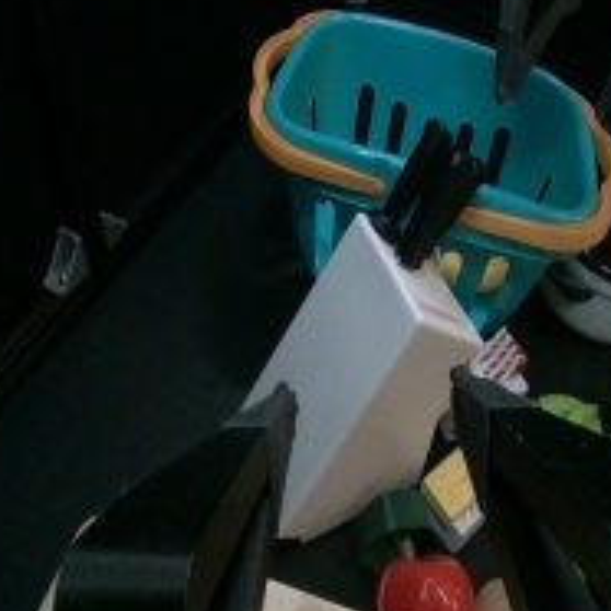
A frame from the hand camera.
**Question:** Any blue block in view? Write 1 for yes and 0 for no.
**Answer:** 0

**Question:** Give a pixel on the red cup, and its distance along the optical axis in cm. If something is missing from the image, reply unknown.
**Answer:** unknown

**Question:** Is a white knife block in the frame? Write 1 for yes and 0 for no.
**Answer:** 1

